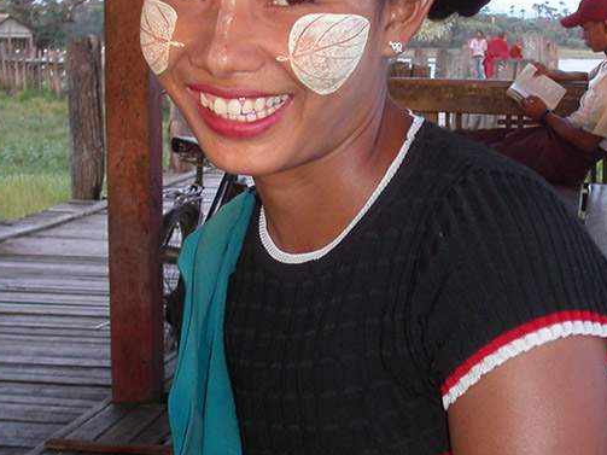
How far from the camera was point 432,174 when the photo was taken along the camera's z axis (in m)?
1.31

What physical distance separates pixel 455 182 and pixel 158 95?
2765mm

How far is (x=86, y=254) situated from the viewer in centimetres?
747

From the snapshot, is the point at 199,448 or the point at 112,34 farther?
the point at 112,34

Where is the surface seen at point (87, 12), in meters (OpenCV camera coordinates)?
(-8.14, -8.11, 39.13)

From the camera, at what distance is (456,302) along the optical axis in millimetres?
1132

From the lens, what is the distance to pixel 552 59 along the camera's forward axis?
17250 mm

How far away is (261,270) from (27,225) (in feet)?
23.9

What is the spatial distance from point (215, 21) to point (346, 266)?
1.17 ft

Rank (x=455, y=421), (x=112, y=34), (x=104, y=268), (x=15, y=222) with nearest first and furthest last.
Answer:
(x=455, y=421) → (x=112, y=34) → (x=104, y=268) → (x=15, y=222)

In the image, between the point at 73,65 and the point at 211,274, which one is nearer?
the point at 211,274

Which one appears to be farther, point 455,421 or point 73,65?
point 73,65

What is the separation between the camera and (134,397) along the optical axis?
4.12 meters

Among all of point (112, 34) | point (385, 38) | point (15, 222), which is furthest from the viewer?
point (15, 222)

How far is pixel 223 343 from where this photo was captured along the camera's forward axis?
5.05 feet

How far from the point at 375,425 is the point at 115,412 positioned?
289 centimetres

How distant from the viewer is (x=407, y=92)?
230 inches

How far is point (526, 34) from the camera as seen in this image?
17.1 meters

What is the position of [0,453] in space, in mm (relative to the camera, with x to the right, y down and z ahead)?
(-1122, 836, 3900)

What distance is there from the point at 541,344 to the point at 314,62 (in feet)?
1.55

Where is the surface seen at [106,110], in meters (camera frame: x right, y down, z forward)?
(-0.74, -0.44, 3.90)

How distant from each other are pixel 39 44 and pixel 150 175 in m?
32.9

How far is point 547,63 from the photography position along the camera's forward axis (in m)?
16.6
